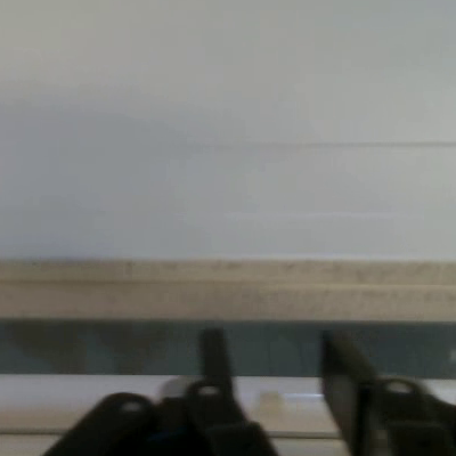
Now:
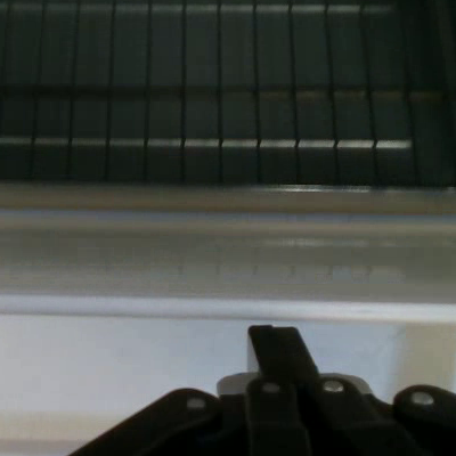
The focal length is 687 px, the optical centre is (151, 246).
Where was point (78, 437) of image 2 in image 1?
out of view
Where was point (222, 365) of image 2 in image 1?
out of view
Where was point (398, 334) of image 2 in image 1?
out of view
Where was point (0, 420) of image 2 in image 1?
out of view
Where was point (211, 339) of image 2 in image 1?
out of view
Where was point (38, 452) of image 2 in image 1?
out of view
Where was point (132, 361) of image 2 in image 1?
out of view
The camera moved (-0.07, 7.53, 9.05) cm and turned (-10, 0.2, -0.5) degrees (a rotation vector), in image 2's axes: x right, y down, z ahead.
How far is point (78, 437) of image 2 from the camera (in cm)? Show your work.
Same point in image 1: out of view, so can't triangulate
Estimated depth ≈ 41.5 cm
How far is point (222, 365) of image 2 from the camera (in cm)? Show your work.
Same point in image 1: out of view, so can't triangulate
Estimated depth ≈ 42.9 cm
